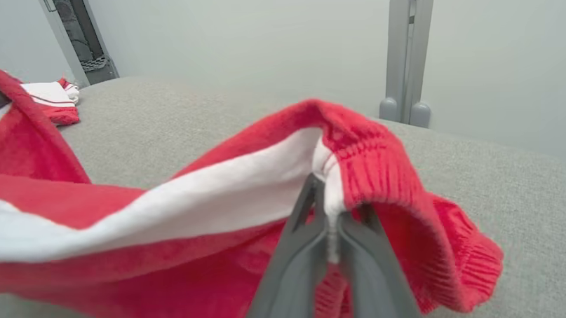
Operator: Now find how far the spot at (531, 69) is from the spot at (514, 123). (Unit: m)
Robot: 0.107 metres.
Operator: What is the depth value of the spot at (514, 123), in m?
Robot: 0.605 metres.
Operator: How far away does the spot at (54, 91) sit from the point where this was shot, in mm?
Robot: 517 millimetres.
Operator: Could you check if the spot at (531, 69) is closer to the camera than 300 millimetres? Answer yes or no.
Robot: No.
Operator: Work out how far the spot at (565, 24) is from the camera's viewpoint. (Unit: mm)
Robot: 484 millimetres.
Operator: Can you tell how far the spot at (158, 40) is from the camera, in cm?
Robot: 104.0 centimetres.
